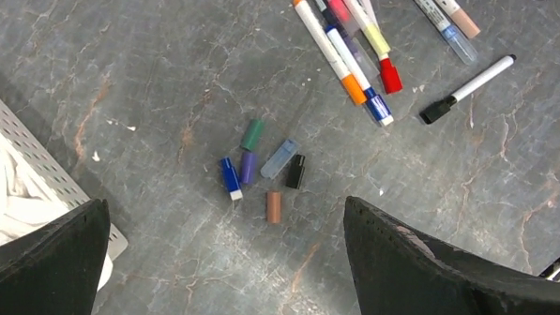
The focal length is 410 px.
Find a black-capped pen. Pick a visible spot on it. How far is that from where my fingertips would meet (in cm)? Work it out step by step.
Where the fingertips would meet: at (224, 207), depth ~ 14.9 cm
Black-capped pen: at (472, 87), depth ~ 38.6 cm
Forward = object depth - fingertip depth = 38.6 - 14.9 = 23.7 cm
Right of the fingertips ~ 23.5 cm
Down from the fingertips ~ -8.5 cm
Total distance = sqrt(forward**2 + right**2 + down**2) = sqrt(23.7**2 + 23.5**2 + (-8.5)**2) = 34.4 cm
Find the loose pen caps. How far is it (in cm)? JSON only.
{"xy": [248, 167], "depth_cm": 39.6}
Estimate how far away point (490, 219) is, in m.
0.391
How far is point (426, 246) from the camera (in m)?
0.096
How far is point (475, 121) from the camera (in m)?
0.394
